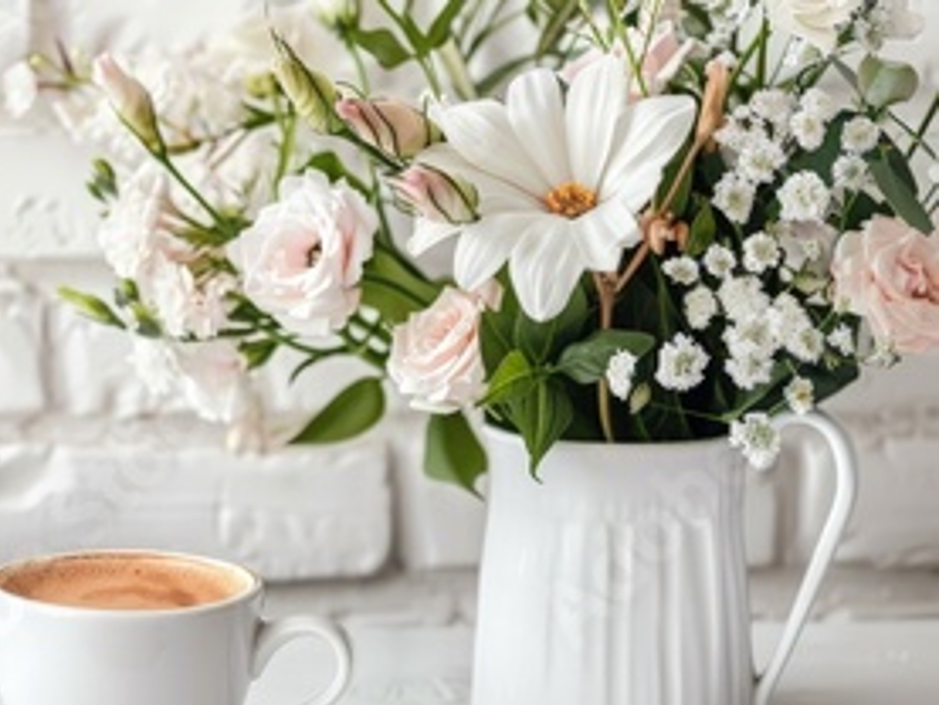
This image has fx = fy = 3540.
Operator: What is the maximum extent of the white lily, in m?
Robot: 0.090
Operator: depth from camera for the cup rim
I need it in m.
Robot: 1.171
